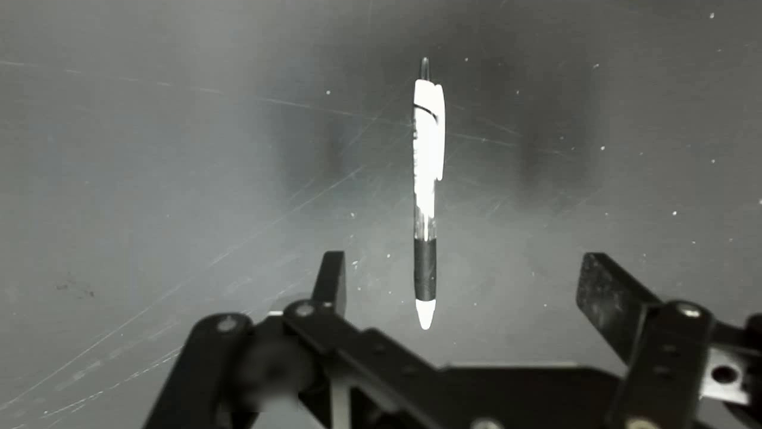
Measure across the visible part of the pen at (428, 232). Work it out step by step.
Real size ≈ 13.7 cm
Edges: (428, 61), (428, 328)
Apparent size = 328 - 61 = 267 px
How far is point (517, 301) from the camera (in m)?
0.245
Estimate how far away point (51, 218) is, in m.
0.220
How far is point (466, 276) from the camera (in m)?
0.238
